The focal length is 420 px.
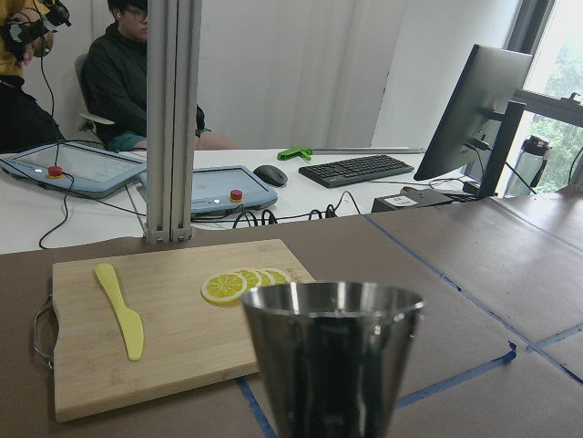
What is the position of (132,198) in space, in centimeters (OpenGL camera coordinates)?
(-37.9, 5.4, -100.8)

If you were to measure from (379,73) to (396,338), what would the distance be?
236.4 cm

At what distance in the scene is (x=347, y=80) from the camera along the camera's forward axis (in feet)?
8.424

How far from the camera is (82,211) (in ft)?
3.010

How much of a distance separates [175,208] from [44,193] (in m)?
0.510

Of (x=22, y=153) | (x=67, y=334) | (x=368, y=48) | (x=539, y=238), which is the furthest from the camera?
(x=368, y=48)

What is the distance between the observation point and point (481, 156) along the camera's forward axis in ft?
4.129

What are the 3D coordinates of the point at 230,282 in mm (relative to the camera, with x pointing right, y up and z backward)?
(-81, -80, -553)

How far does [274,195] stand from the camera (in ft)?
3.513

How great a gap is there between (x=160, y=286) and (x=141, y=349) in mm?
110

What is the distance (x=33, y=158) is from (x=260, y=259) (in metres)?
0.755

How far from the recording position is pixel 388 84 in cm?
233.7

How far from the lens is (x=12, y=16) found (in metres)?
1.060

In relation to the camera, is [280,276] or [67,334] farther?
[280,276]

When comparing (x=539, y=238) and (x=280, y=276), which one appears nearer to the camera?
(x=280, y=276)

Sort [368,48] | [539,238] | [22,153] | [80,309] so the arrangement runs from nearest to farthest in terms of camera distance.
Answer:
[80,309] < [539,238] < [22,153] < [368,48]

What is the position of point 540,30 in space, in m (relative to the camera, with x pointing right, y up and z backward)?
(1.550, 1.189, -2.626)

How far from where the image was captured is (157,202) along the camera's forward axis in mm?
615

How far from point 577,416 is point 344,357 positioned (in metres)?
0.438

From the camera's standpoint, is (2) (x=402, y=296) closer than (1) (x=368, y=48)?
Yes

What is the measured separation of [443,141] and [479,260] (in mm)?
331

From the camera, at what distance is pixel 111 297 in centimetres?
49.6

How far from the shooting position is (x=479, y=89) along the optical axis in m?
0.976
